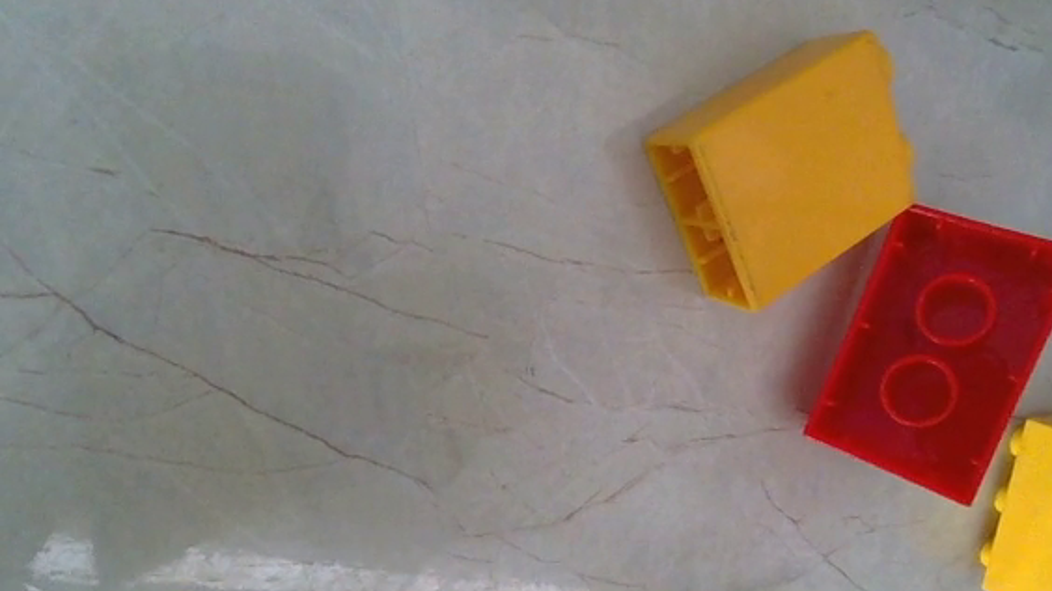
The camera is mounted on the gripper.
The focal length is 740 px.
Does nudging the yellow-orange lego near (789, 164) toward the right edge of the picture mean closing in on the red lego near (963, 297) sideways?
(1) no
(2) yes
(2)
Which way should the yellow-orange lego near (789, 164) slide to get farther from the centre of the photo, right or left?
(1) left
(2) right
(2)
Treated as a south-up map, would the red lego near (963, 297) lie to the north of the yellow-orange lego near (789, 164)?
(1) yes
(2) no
(1)
